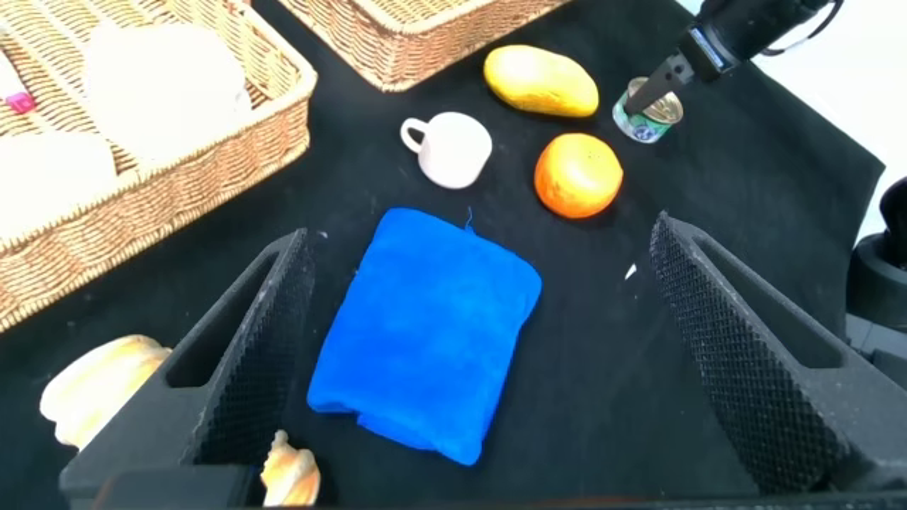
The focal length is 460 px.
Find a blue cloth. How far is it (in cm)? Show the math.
Position in the image: (442, 295)
Edges: (387, 436), (466, 231)
Size in the image = sqrt((466 - 387)^2 + (436 - 231)^2) = 220 px
True size ≈ 14.7 cm
Depth = focal length * true size / size in the image = 460 * 14.7 / 220 = 30.7 cm
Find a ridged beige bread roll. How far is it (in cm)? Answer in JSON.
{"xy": [95, 384], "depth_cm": 22.5}
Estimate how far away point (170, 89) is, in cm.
30.8
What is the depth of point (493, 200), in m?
0.40
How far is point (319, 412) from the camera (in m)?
0.28
